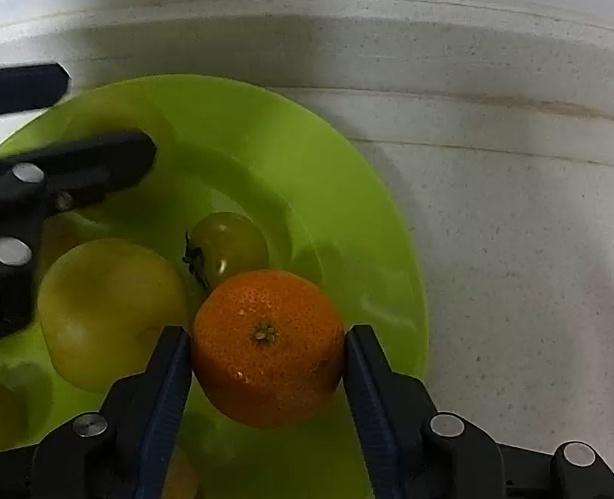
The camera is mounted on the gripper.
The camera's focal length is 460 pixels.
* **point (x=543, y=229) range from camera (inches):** 6.8
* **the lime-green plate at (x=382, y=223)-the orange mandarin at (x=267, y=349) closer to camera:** orange mandarin
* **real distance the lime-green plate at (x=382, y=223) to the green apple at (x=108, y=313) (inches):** 3.6
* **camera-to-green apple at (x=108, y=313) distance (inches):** 4.8
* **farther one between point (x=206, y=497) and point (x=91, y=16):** point (x=91, y=16)
